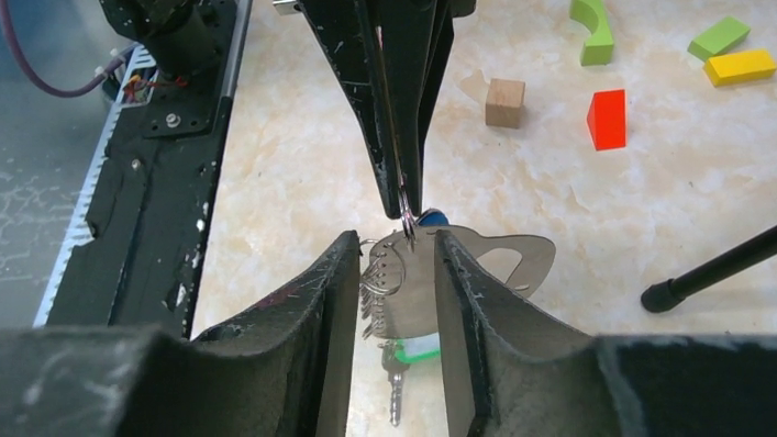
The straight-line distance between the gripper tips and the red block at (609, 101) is 30.3 cm.
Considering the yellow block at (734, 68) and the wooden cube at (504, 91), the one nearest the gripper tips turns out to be the wooden cube.
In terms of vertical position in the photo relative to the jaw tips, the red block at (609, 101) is further up.
